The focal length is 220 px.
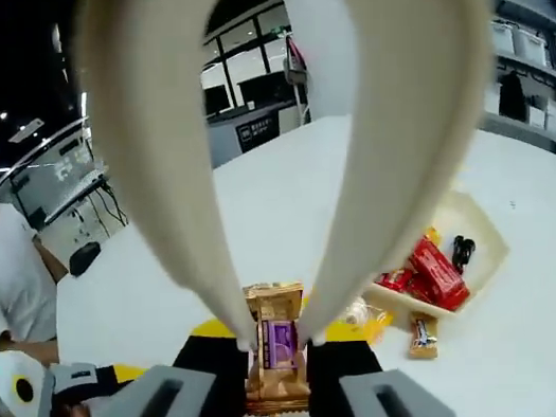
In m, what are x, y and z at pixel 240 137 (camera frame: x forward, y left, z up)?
(2.002, 0.343, 0.670)

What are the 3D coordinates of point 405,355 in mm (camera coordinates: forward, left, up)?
(132, -105, -119)

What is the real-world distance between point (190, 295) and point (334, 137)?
59.8 cm

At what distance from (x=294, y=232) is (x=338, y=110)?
7.583ft

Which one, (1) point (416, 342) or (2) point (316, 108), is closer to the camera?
(1) point (416, 342)

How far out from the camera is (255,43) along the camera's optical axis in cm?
291.7

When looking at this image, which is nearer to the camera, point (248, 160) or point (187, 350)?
point (187, 350)

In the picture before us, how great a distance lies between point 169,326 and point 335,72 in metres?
2.475

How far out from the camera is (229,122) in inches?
75.92

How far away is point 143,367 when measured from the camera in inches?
6.14

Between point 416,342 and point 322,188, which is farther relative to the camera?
point 322,188

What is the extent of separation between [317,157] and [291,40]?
7.491ft

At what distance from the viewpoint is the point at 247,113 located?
1988 millimetres

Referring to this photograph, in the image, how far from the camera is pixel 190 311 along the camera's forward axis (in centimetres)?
21.9

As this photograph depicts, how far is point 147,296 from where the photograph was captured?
247 millimetres

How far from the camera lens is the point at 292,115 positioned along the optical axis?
2341mm

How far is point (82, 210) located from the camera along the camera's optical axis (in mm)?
2667
